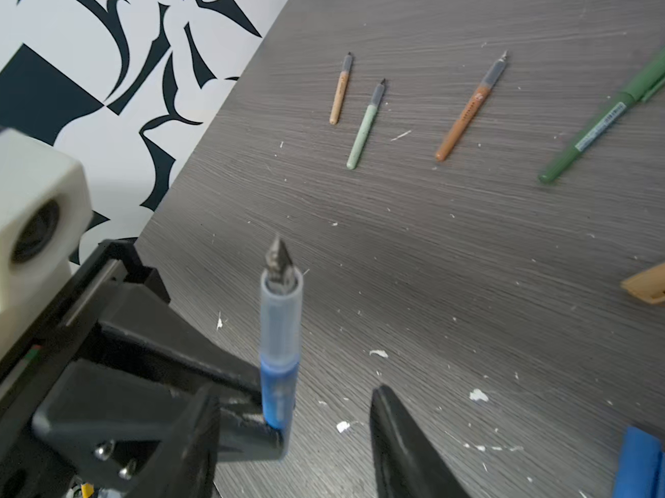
Estimate the gripper-frame move that brings the fingertips to the tan pen at pixel <482, 92>. Measure in centimetres. Answer: right by 18.5 centimeters / up by 3.2 centimeters / forward by 27.8 centimeters
